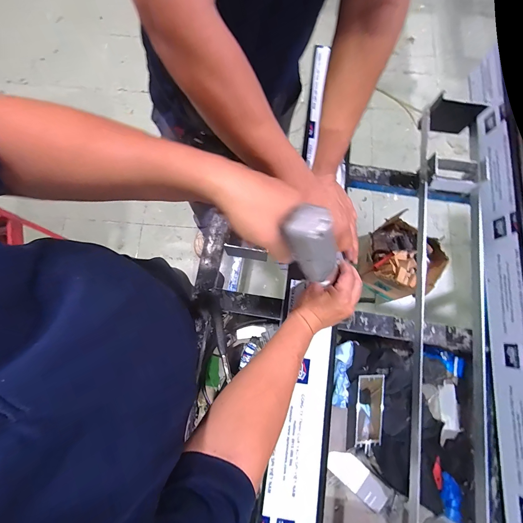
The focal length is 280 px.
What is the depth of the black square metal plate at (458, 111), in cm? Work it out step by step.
Edge pixels: (429, 107), (486, 107)
Real size ≈ 13.0 cm
Size in pixels = 486 − 429 = 57 px
Distance from the camera = focal length × real size ÷ size in pixels = 280 × 13.0 ÷ 57 = 63.9 cm
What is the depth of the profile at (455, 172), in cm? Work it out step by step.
Edge pixels: (427, 166), (483, 174)
Real size ≈ 12.4 cm
Size in pixels = √((483 − 427)² + (174 − 166)²) = 57 px
Distance from the camera = focal length × real size ÷ size in pixels = 280 × 12.4 ÷ 57 = 60.9 cm
